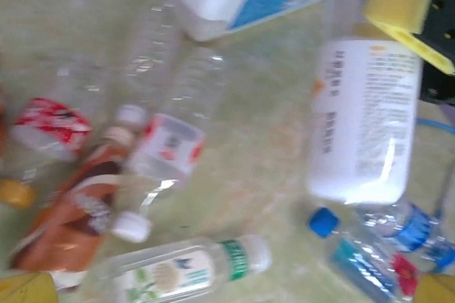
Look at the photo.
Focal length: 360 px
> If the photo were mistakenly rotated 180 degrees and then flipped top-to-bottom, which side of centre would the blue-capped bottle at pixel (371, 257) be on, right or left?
left
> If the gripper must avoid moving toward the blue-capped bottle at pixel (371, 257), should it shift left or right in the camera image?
left
